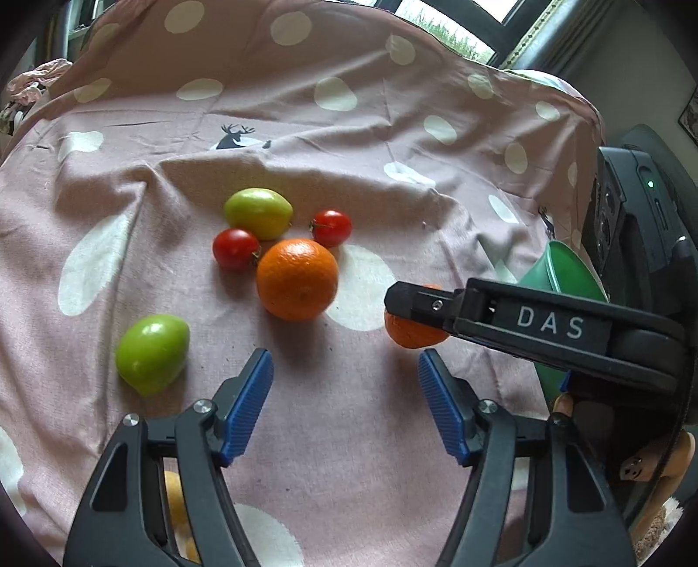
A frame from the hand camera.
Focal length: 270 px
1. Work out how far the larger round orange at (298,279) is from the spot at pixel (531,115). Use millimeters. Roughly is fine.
654mm
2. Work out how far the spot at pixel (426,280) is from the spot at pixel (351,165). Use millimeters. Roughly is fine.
137mm
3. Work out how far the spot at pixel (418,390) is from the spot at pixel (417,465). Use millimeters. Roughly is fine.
50mm
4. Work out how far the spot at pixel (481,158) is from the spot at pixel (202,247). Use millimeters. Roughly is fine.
490mm
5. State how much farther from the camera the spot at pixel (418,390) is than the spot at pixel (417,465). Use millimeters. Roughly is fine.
29mm
